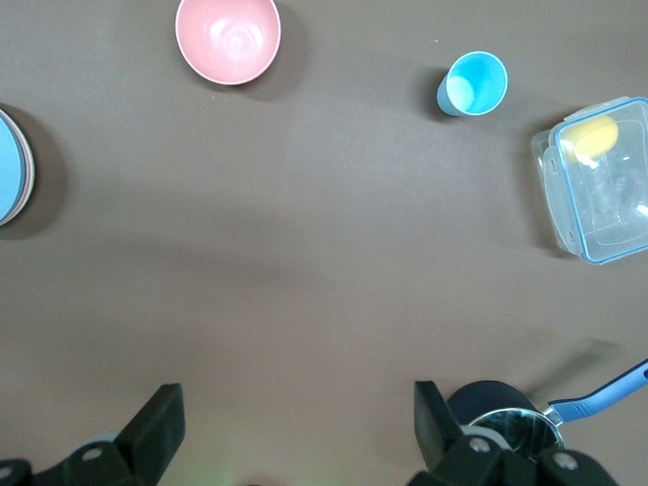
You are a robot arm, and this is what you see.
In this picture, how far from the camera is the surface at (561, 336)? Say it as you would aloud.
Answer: six hundred twenty-seven millimetres
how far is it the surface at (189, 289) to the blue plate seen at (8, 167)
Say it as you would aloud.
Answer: three hundred millimetres
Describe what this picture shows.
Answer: A top-down view of a grey-brown surface with a pink bowl, a blue cup, a stack of plates, a clear container holding something yellow, and a blue-handled pot near dark gripper fingers.
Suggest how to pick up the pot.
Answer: Grip it by its blue handle.
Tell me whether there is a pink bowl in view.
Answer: Yes, there is.
